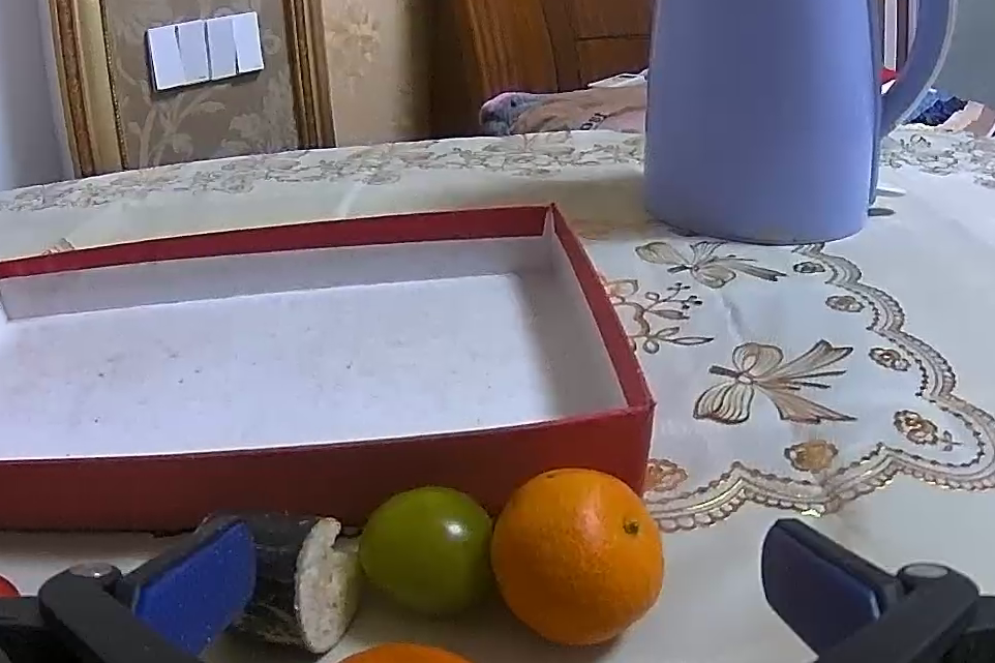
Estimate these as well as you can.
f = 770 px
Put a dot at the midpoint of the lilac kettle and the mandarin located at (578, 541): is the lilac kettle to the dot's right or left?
Right
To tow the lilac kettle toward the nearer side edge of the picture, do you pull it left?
No
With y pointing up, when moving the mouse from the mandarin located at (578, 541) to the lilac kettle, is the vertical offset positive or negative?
Positive
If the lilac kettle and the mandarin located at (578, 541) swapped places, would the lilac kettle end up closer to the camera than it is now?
Yes
